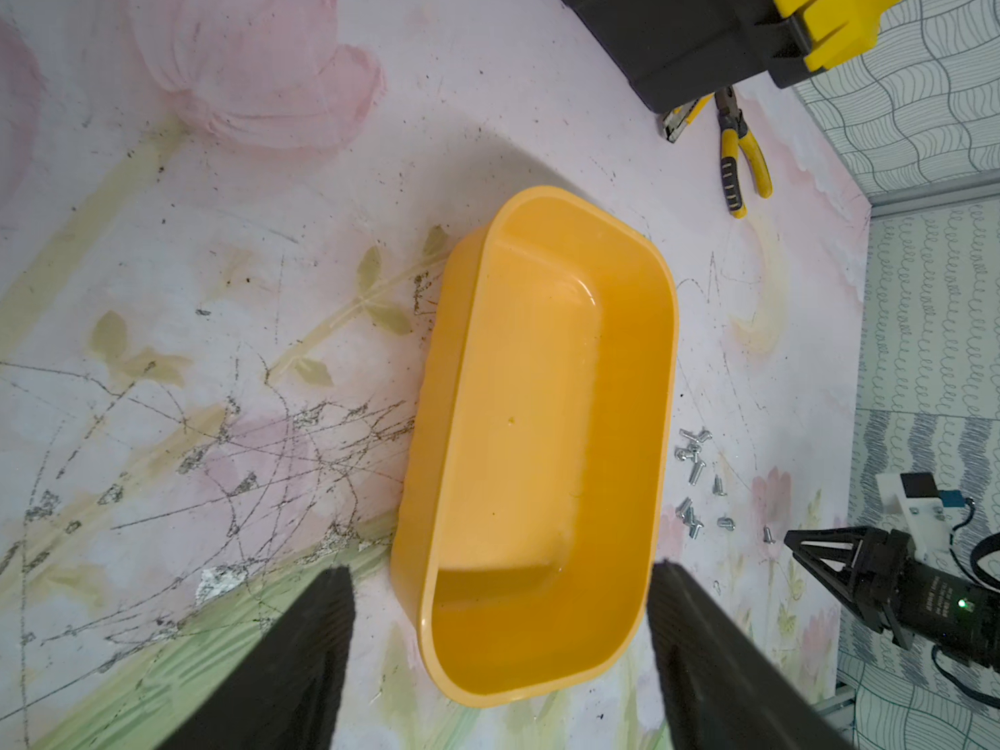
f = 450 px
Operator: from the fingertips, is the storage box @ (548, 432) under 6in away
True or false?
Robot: False
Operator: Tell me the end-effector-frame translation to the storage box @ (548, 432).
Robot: 1.3in right, 4.4in down, 7.7in forward
